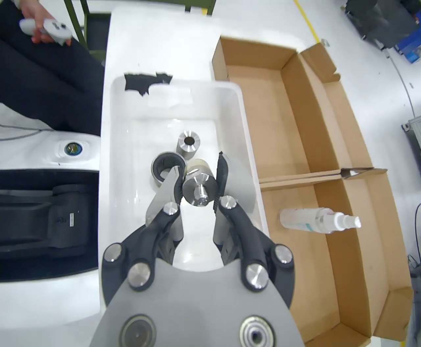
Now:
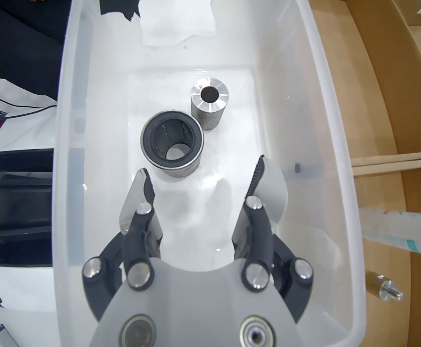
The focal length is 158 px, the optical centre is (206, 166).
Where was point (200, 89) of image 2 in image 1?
[183, 137]
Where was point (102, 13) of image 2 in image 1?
[125, 89]
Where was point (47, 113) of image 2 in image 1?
[39, 136]
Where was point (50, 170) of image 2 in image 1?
[32, 188]
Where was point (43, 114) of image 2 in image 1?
[35, 137]
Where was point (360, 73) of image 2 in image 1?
[285, 122]
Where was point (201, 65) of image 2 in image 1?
[182, 117]
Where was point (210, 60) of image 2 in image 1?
[188, 115]
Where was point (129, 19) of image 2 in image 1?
[142, 95]
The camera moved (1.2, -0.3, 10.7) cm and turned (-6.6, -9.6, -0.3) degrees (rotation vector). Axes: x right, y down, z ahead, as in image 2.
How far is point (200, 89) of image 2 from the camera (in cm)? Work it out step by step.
Match in image 1: (183, 137)
Lens distortion: small
Corrected for the turn = (183, 137) rotated by (6.6, 9.6, 0.3) degrees = (210, 118)
Parallax in y = 118 - 89 = 29 px
Pixels from centre = 118 - 166 = -48 px
Depth = (focal length * move down - pixels from centre * move ahead) / parallax = (158 * (-0.3) - (-48) * 10.7) / 29 = (-47.4 - (-513.6)) / 29 = 466.2 / 29 = 16.1 cm
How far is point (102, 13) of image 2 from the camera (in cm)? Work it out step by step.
Match in image 1: (125, 89)
Lens distortion: too large to triangulate
Estimated depth ≈ 13.0 cm
